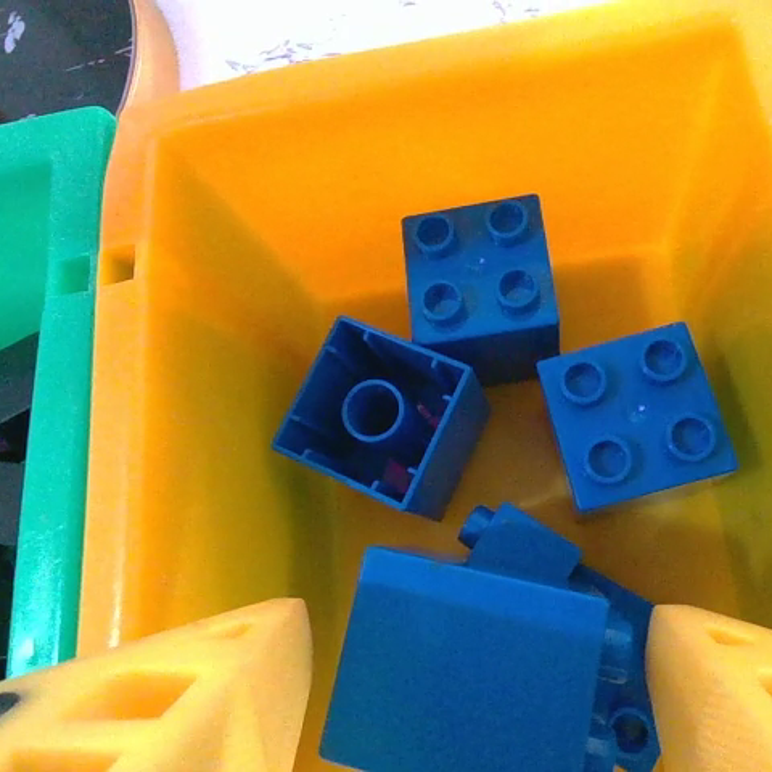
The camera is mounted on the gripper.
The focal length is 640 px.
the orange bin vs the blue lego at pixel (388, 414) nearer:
The orange bin.
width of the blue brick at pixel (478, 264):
3.0 cm.
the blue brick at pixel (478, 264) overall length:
4.4 cm.
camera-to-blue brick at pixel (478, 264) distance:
13.6 cm.
